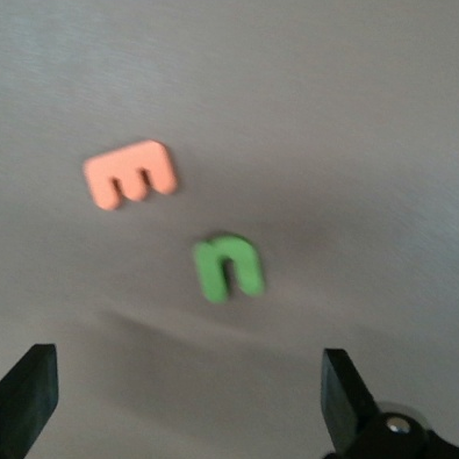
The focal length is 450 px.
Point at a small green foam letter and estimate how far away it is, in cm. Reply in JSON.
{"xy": [223, 249], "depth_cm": 17.6}
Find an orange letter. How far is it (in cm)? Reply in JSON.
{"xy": [123, 165], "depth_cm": 17.4}
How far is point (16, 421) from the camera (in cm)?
12.1
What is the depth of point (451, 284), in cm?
18.5
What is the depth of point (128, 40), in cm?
17.4
